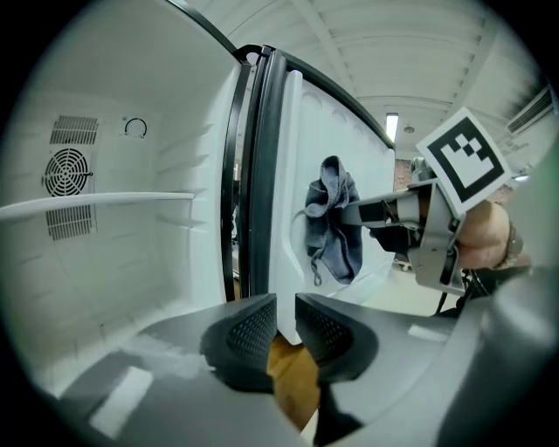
the depth at pixel [242, 138]?
Options: 82mm | 53mm | 194mm | 126mm
Answer: 126mm
Seen from the camera, which is farther off, pixel [222, 215] or pixel [327, 324]?
Options: pixel [222, 215] | pixel [327, 324]
Answer: pixel [222, 215]
Which one is less deep in the scene, the cloth at [337, 231] or pixel [278, 137]?
Options: the cloth at [337, 231] | pixel [278, 137]
Answer: pixel [278, 137]
Is pixel [164, 187] nearer than 300mm to the camera or not?
Options: No | Yes
Answer: Yes
